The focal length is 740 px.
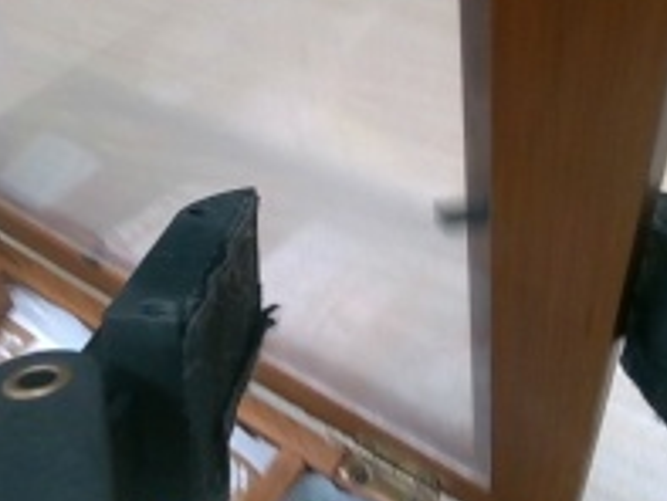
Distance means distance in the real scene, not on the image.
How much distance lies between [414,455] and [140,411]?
4.48 inches

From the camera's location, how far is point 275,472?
0.619 feet

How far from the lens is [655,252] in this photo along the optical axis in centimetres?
8.3

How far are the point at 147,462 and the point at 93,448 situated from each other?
1.8 centimetres

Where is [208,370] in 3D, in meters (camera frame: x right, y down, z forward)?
(-0.013, 0.012, 0.078)

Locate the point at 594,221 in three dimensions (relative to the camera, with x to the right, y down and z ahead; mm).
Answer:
(27, -3, 75)

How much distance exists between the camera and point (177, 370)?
71 millimetres

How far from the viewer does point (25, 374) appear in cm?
6.8

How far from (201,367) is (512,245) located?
36 mm

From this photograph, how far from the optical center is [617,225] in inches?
2.90

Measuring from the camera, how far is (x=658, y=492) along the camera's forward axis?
218 mm

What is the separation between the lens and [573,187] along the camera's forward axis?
2.86 inches

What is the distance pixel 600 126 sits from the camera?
6.6 centimetres

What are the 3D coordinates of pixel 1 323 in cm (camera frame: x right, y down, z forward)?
(-10.9, 2.4, 25.2)

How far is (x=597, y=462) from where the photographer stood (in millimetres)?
227
